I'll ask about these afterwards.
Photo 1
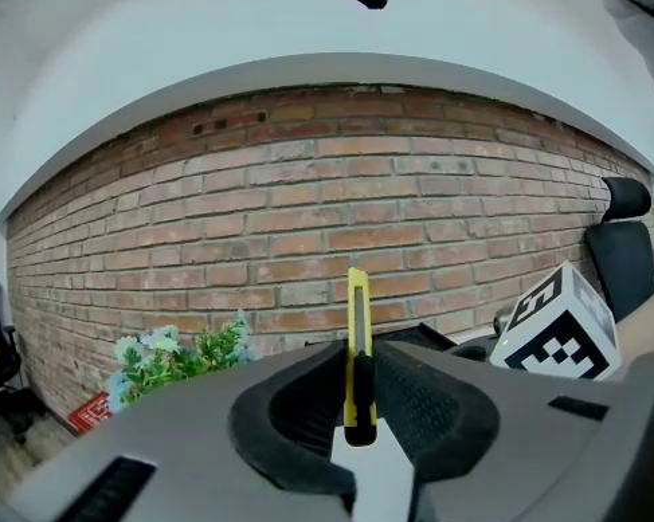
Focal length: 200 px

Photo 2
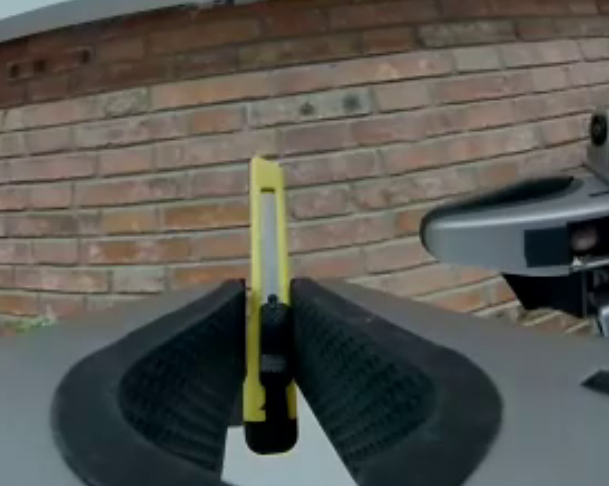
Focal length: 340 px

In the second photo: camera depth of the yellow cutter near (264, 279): 129 mm
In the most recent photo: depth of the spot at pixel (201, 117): 583 mm
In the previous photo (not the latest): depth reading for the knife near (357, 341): 119 mm
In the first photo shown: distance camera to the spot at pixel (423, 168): 452 mm
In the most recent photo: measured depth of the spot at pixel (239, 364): 125 mm
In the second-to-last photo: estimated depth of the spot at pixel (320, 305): 474 mm
